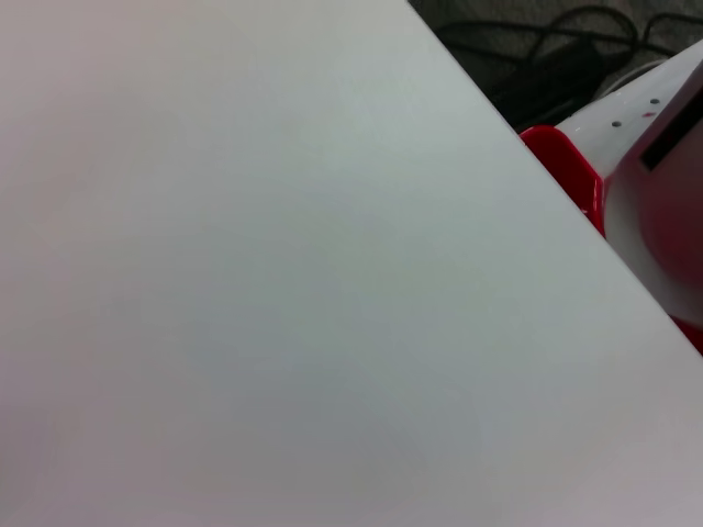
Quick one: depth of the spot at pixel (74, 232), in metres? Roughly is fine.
0.23 m
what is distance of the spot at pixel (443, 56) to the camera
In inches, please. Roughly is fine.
10 in
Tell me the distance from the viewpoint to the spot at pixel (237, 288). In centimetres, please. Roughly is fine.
22 cm
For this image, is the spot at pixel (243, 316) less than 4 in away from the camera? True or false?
false
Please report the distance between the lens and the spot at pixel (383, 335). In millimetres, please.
218 mm
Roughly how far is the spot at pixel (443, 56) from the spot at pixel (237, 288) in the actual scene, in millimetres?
114 mm
